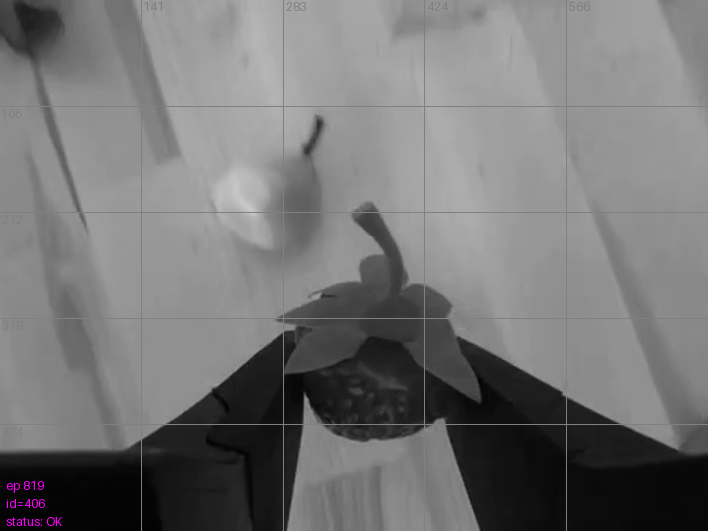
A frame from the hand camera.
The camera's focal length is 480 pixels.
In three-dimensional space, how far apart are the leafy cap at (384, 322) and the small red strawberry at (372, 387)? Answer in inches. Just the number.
0.5
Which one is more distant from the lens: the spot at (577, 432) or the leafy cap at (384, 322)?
leafy cap at (384, 322)
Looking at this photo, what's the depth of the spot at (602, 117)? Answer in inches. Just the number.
6.6
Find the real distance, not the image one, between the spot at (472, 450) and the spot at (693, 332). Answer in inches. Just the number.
4.7
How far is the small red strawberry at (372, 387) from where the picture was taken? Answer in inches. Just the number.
3.4
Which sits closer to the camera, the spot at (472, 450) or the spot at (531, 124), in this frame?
spot at (472, 450)
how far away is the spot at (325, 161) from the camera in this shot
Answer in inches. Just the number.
6.7
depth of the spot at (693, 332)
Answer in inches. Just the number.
6.4
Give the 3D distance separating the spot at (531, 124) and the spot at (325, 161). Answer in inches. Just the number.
2.9
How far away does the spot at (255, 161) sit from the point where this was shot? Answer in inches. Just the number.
5.9
